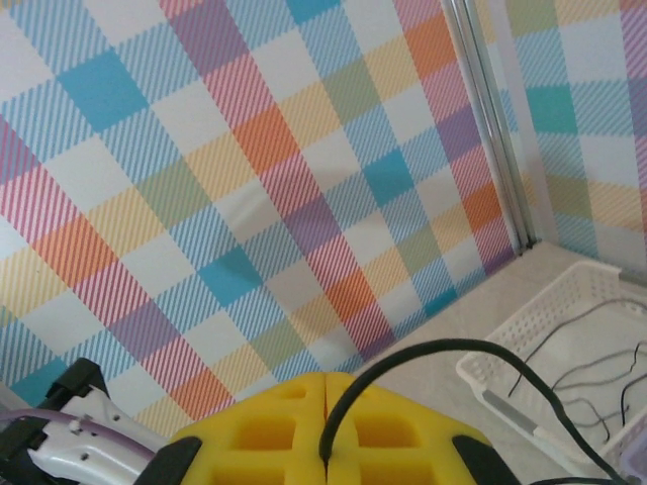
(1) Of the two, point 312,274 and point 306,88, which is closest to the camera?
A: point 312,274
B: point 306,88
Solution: B
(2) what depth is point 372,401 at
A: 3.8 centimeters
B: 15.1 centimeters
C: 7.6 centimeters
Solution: C
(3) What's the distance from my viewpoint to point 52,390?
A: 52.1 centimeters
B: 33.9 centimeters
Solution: B
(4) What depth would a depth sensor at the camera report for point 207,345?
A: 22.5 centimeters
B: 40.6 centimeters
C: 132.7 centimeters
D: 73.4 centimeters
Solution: D
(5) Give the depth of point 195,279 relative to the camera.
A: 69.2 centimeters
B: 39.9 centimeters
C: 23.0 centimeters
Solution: A
